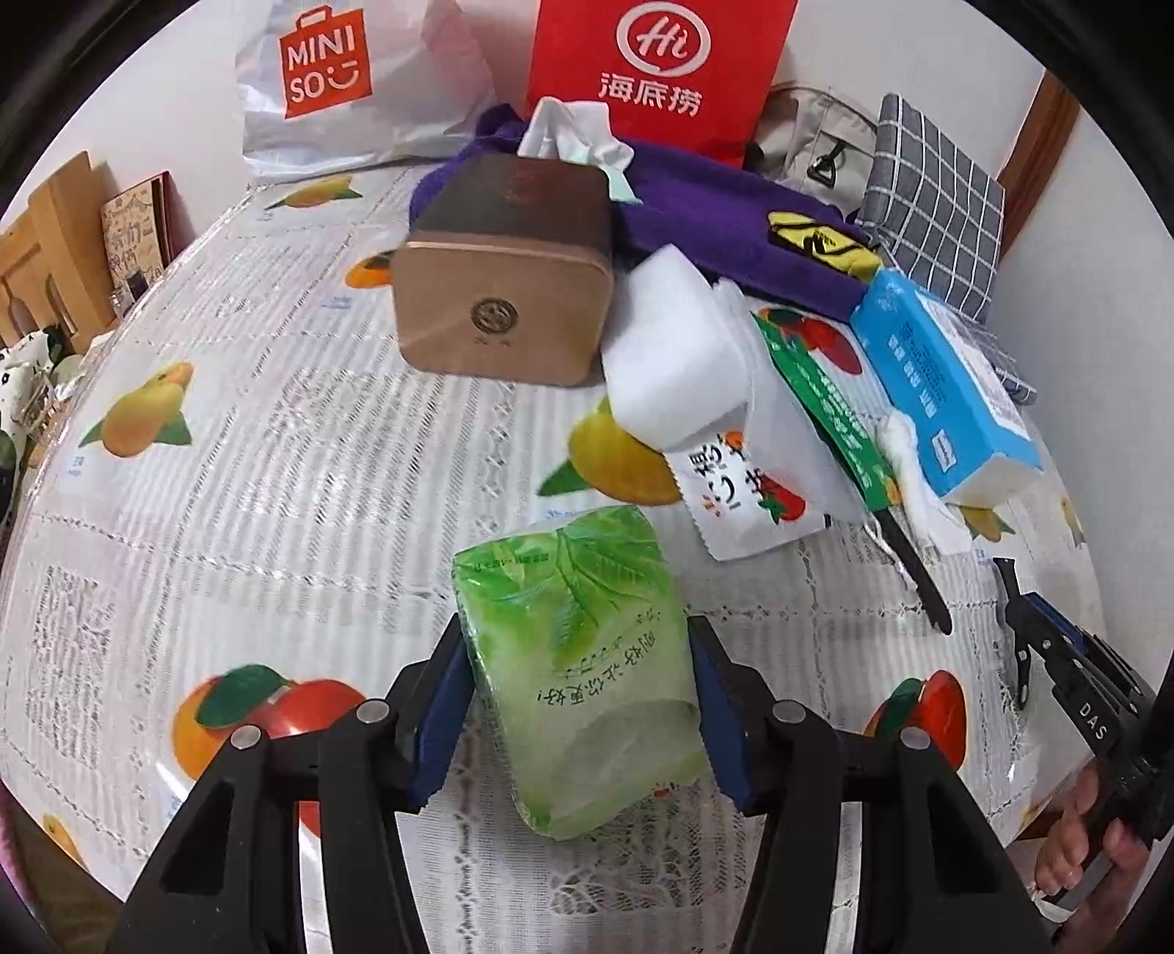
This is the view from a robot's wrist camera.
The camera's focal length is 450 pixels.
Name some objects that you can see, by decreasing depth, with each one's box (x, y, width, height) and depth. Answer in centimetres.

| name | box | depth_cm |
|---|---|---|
| purple towel | [409, 106, 458, 215] | 31.8 |
| green plastic packet | [756, 318, 144, 194] | 18.4 |
| white snack wrapper | [665, 414, 164, 147] | 16.9 |
| brown metal tin box | [393, 154, 220, 231] | 14.0 |
| green plastic packet | [453, 506, 254, 333] | 10.2 |

